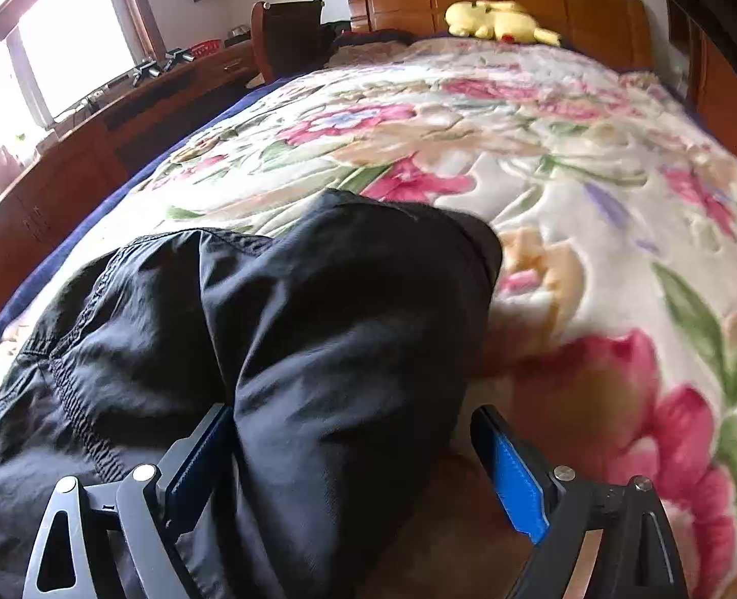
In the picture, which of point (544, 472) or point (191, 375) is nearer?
point (544, 472)

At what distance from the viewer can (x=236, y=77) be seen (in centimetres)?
113.7

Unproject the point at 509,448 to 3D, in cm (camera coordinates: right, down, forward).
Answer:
(4.1, 4.2, 7.9)

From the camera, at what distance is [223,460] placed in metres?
0.088

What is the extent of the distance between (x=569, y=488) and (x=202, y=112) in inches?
59.17

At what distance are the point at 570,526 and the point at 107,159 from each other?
1.283 meters

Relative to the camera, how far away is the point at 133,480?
0.056 meters

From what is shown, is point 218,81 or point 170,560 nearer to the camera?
point 170,560

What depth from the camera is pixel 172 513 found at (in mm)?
56

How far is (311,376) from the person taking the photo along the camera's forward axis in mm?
89

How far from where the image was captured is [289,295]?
0.332 feet

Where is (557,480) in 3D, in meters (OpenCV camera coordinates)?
(0.049, 0.045, 0.061)

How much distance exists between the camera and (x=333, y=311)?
0.101 metres

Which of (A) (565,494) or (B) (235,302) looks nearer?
(A) (565,494)

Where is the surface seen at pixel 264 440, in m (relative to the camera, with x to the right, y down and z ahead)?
(-0.031, 0.042, 0.085)

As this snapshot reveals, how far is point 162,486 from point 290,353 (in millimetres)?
57

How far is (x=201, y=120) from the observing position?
3.487ft

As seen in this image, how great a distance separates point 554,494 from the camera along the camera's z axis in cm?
5.8

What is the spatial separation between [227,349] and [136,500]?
6.9 cm

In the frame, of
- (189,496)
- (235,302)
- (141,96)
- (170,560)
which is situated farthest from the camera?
(141,96)

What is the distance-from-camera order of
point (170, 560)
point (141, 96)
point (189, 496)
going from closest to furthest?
1. point (170, 560)
2. point (189, 496)
3. point (141, 96)

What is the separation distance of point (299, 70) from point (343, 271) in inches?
49.15

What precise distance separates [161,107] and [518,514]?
1419 mm
